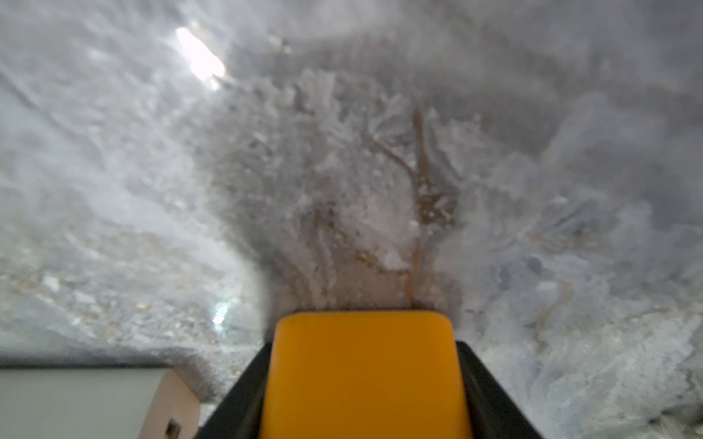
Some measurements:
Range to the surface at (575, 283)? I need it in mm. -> about 74mm
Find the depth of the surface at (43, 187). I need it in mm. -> about 54mm
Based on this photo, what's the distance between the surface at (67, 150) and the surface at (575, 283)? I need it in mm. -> about 106mm
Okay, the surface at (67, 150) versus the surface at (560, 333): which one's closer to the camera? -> the surface at (67, 150)
